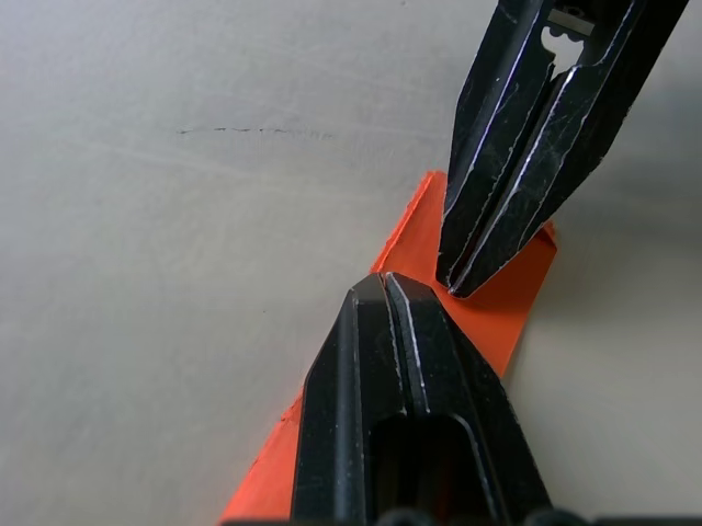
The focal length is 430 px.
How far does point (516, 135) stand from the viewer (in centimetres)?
9.0

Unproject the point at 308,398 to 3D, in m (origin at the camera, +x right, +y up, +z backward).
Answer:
(-0.006, -0.021, -0.065)

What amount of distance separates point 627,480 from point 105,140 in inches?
6.10

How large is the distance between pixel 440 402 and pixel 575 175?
57 millimetres

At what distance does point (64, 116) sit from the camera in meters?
0.127

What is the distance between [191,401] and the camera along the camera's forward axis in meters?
0.091

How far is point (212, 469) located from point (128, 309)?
0.041m

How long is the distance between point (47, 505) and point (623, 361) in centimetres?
12.5

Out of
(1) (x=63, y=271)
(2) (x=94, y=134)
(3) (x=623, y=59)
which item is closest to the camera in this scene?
(3) (x=623, y=59)

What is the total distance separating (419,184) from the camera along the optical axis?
0.122 m

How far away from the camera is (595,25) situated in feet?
0.298

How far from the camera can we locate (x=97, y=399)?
90mm

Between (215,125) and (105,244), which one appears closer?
(105,244)

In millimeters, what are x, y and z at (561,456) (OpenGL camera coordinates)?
(44, -41, -90)

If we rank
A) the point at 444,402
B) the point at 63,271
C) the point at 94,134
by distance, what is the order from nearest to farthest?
the point at 444,402
the point at 63,271
the point at 94,134

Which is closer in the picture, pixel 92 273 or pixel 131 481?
pixel 131 481

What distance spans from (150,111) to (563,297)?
12.7 cm

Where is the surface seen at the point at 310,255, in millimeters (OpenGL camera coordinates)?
(-10, 1, -109)

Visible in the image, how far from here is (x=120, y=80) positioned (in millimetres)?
135

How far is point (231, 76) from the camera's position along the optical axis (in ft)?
0.452

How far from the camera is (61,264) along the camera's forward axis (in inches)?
4.11

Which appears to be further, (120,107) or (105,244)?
(120,107)

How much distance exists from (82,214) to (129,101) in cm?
4.2
